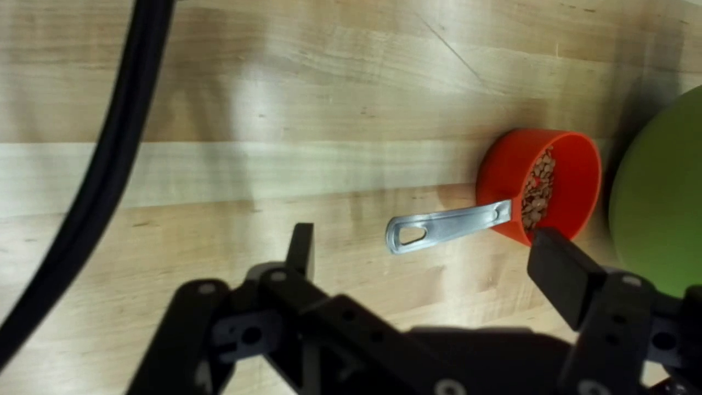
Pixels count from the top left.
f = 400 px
From the camera's viewpoint, is point column 584, row 214 closer in than point column 214, row 323?
a: Yes b: No
b
From the camera's viewpoint, is point column 519, row 77 closer in than point column 367, row 158?
a: No b: Yes
a
From the camera's viewpoint, is point column 543, row 162 closer in than point column 163, row 100?
a: No b: Yes
a
Give me the direct distance from point column 367, row 158 to point column 584, row 214.
a: 23 cm b: 15 cm
b
What's the depth of point column 560, row 30 in this frame?
a: 25 cm b: 46 cm c: 152 cm d: 84 cm
a
